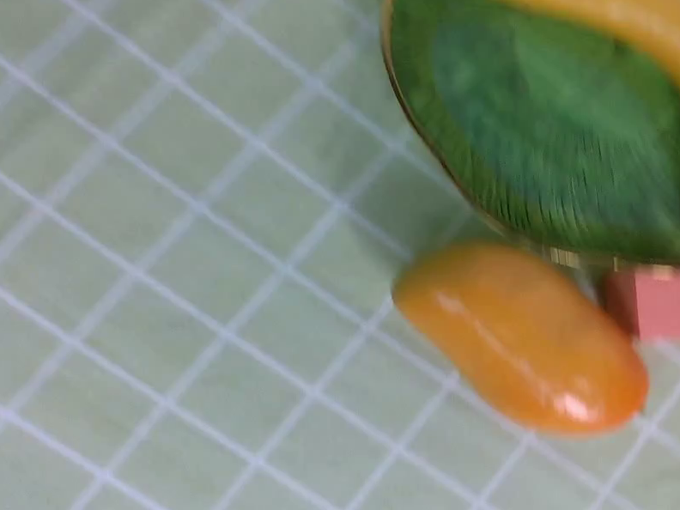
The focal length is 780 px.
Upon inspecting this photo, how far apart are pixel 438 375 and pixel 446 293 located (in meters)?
0.059

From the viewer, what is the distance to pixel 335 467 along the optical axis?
358 millimetres

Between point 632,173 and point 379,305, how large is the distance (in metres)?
0.130

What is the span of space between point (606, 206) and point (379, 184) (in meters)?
0.106

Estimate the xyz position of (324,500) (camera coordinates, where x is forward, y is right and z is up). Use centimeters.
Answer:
(35.7, -0.7, -11.2)

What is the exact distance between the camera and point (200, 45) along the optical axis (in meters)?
0.372

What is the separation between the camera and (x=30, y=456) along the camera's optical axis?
34.9 cm

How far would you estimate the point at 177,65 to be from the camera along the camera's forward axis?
1.214 ft

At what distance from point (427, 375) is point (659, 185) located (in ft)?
0.452

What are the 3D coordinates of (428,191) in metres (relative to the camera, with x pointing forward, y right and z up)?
(0.373, 0.043, 0.030)

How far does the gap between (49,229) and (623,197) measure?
25.2cm

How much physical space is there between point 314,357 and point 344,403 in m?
0.025

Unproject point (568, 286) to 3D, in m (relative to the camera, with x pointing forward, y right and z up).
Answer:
(0.332, 0.100, -0.014)

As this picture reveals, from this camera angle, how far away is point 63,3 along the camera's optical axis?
0.369 meters

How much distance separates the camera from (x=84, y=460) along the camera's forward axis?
35.0 centimetres

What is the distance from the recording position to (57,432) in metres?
0.350

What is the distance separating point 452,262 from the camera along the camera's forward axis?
1.088 ft

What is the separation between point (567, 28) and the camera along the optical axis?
335 millimetres
